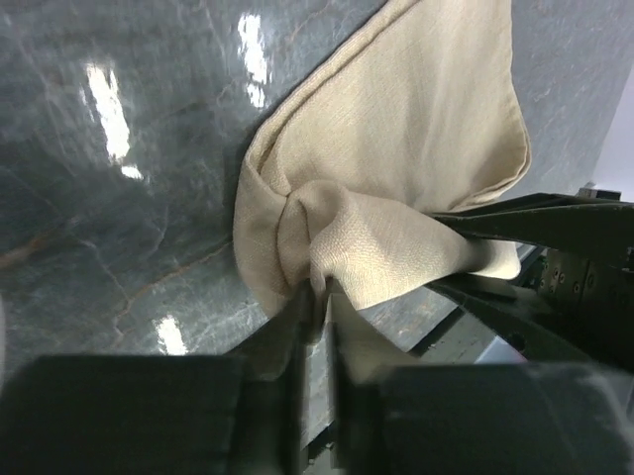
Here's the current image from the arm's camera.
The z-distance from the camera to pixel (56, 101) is 90 mm.
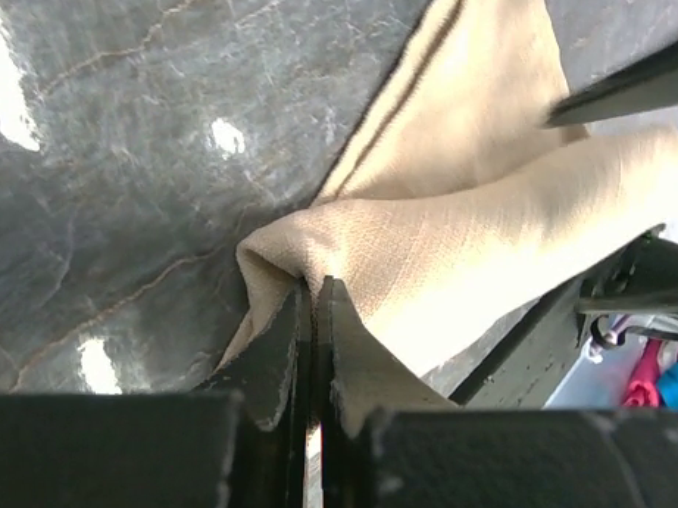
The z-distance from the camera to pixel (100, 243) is 118 mm.
